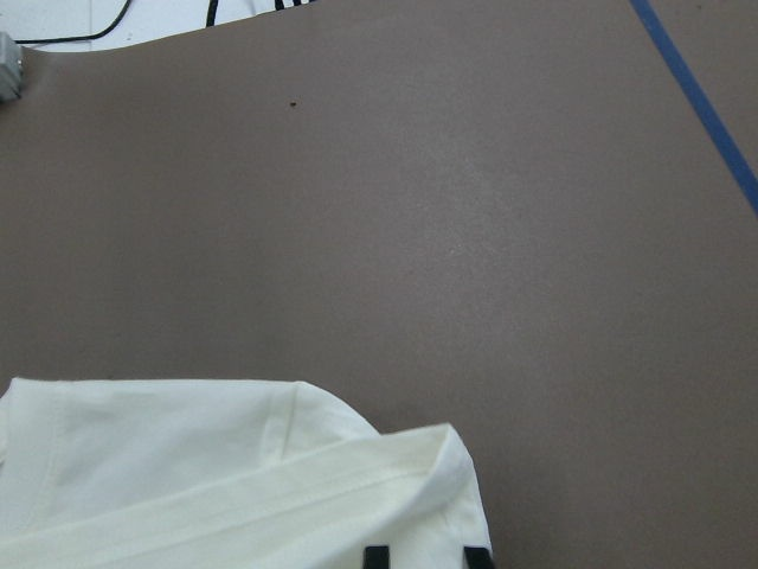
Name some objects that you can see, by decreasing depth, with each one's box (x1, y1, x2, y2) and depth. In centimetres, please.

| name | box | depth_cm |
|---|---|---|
| gray metal block | [0, 32, 23, 102] | 32.5 |
| white cloth | [0, 379, 489, 569] | 23.0 |

